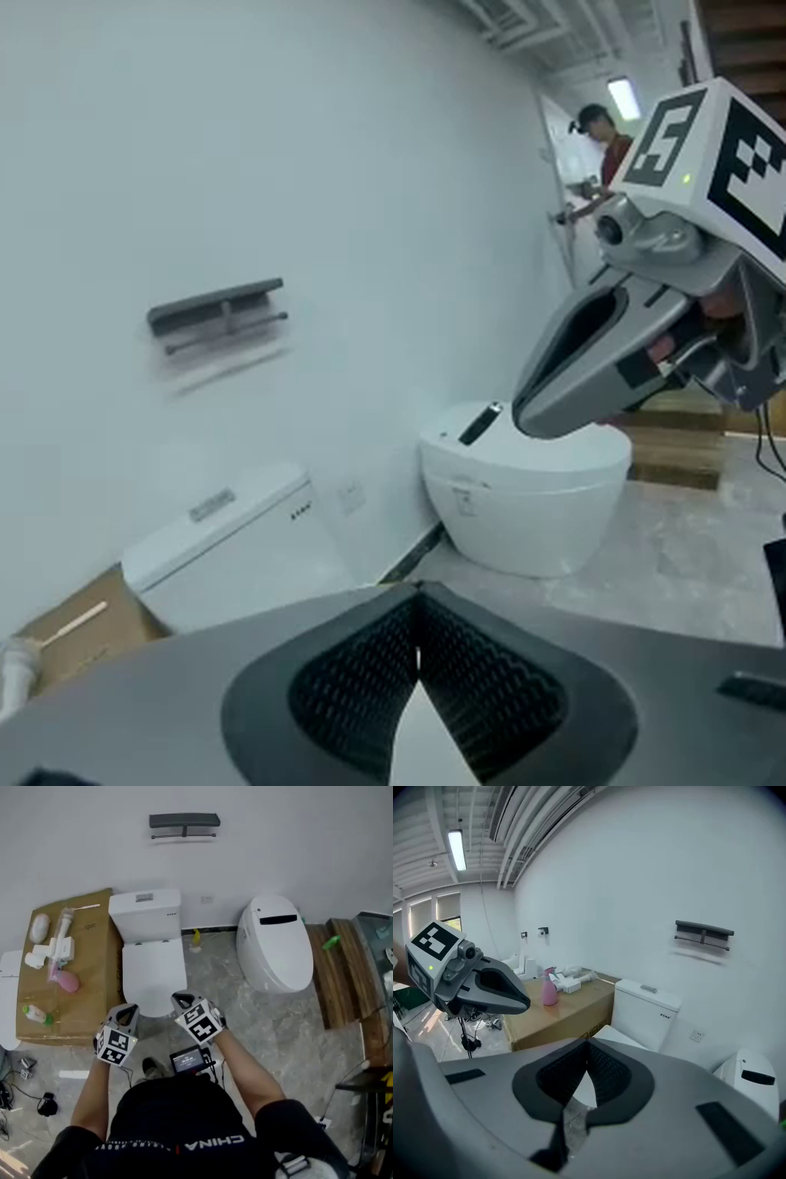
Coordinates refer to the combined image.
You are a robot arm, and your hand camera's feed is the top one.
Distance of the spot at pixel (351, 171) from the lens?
100.2 centimeters
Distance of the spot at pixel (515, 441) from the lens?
99.6 centimeters
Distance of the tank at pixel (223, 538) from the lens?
51.2 centimeters
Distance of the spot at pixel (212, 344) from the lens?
74.1 centimeters
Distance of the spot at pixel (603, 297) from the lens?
16.6 centimeters
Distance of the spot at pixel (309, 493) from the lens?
62.9 centimeters
